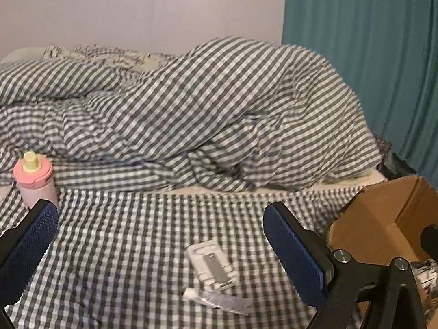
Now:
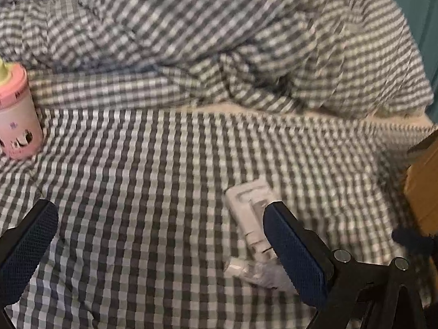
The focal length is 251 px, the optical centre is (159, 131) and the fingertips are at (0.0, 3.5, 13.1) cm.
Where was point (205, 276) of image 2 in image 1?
[170, 299]
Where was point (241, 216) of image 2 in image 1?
[195, 263]
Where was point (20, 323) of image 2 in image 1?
out of view
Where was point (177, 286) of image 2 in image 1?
[152, 304]
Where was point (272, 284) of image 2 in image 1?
[216, 305]
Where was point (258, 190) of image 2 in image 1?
[209, 247]
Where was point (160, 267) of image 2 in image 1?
[141, 293]
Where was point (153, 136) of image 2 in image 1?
[139, 211]
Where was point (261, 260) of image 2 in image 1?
[208, 290]
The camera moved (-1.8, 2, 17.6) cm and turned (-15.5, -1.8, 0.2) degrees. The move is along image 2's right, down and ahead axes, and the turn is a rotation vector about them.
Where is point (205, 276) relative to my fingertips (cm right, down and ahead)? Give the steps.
In image 1: (170, 299)
Lens distortion: too large to triangulate
Depth ≈ 23.6 cm
Right of the camera ≈ 4.9 cm
Down from the camera ≈ 15.7 cm
Offset = (right, down, depth) − fingertips = (4.9, 15.7, 23.6) − (0.0, 3.5, 13.1) = (4.9, 12.2, 10.5) cm
If I closed now, would that point be between the fingertips? no
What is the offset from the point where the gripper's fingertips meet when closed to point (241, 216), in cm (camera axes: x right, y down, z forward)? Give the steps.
In image 1: (195, 263)
Lens distortion: significant, but it mostly cancels in the depth
With the camera's turn undone = (195, 263) rotated by (15.5, 1.8, -0.2) degrees = (200, 186)
Shift in x = 200 − 241 = -41 px
Pixels from centre = 200 − 159 = 41 px
Depth = (focal length × move right − pixels from centre × move ahead) / shift = (251 × (-1.8) − 41 × 17.6) / (-41) = (-451.8 − 721.6) / (-41) = -1173.4 / (-41) = 28.6 cm
Right of the camera ≈ 10.0 cm
Down from the camera ≈ 10.5 cm
Offset = (right, down, depth) − fingertips = (10.0, 10.5, 28.6) − (0.0, 3.5, 13.1) = (10.0, 7.0, 15.5) cm
If I closed now, would that point be between the fingertips? no
